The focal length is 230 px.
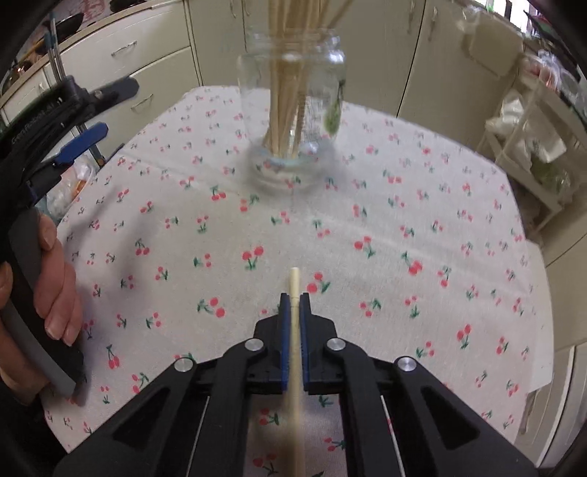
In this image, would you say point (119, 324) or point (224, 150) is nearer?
point (119, 324)

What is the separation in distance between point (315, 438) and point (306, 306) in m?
0.079

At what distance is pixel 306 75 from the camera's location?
4.49 inches

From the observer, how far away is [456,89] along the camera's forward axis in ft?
1.602

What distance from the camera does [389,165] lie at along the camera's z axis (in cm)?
19.5

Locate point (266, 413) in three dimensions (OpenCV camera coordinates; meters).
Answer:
(-0.016, 0.093, 0.099)

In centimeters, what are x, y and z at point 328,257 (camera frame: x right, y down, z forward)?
(2.2, 0.7, 14.8)

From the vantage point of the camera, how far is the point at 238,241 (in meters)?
0.153

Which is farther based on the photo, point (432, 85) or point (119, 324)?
point (432, 85)

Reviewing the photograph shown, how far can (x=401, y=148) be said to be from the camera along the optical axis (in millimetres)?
209

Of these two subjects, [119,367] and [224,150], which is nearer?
[119,367]

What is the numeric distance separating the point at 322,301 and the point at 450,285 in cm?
9.7

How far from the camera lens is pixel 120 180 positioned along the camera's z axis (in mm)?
185

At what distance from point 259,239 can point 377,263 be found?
8.2 centimetres

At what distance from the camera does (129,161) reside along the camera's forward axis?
200 mm

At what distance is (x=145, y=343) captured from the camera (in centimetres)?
11.3

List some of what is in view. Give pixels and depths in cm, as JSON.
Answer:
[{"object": "single pale chopstick", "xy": [294, 286], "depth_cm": 13.4}]
